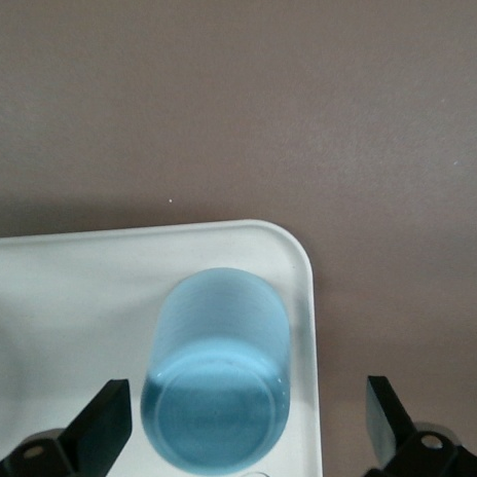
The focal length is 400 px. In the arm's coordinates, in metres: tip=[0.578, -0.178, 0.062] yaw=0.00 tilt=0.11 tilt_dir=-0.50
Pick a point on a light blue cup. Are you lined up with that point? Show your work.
Light blue cup: at (216, 395)
Where the gripper would land: (250, 385)
Gap right in the picture ≈ -0.013 m
Gap up in the picture ≈ 0.009 m, ignoring height (the point only appears below the landing spot because of the viewpoint)
Picture right, in the arm's axes = (cos(yaw), sin(yaw)) = (cos(0.00), sin(0.00)) = (1.000, 0.000)
Picture up, in the arm's axes = (-sin(yaw), cos(yaw)) = (0.000, 1.000)
Move = gap right * picture right + gap up * picture up = -0.013 * (1.000, 0.000) + 0.009 * (0.000, 1.000) = (-0.013, 0.009) m
New position = tip + move = (0.578, -0.178) + (-0.013, 0.009) = (0.565, -0.169) m
Length of the move = sqrt((-0.013)^2 + 0.009^2) = 0.016 m
Lined up (within 0.02 m)? 0.016 < 0.02, so yes
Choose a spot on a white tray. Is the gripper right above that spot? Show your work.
White tray: at (49, 315)
Where the gripper would land: (250, 385)
Gap right in the picture ≈ -0.107 m
Gap up in the picture ≈ 0.014 m
Picture right, in the arm's axes = (cos(yaw), sin(yaw)) = (cos(0.00), sin(0.00)) = (1.000, 0.000)
Picture up, in the arm's axes = (-sin(yaw), cos(yaw)) = (0.000, 1.000)
Move = gap right * picture right + gap up * picture up = -0.107 * (1.000, 0.000) + 0.014 * (0.000, 1.000) = (-0.107, 0.014) m
New position = tip + move = (0.578, -0.178) + (-0.107, 0.014) = (0.471, -0.164) m
Length of the move = sqrt((-0.107)^2 + 0.014^2) = 0.108 m
Lined up (within 0.02 m)? 0.108 >= 0.02, so no
